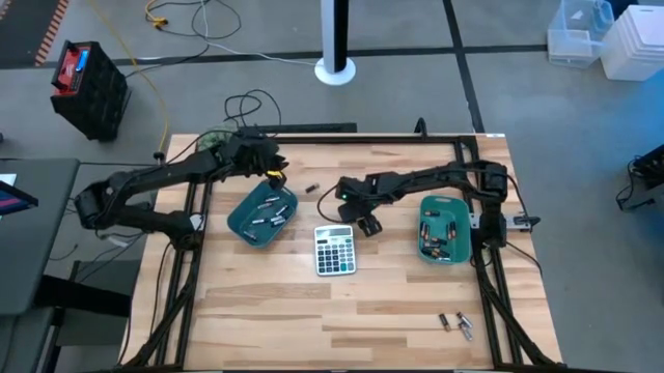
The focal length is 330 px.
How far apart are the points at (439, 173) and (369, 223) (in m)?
0.302
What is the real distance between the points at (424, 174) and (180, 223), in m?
0.650
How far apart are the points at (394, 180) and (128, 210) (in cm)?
63.0
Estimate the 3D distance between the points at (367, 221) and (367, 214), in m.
0.018
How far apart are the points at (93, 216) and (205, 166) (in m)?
0.239
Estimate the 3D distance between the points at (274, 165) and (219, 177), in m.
0.159
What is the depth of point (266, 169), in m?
0.898
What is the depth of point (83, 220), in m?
0.662
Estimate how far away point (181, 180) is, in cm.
74.9
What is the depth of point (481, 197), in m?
0.711
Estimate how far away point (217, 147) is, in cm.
80.9
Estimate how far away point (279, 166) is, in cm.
90.5
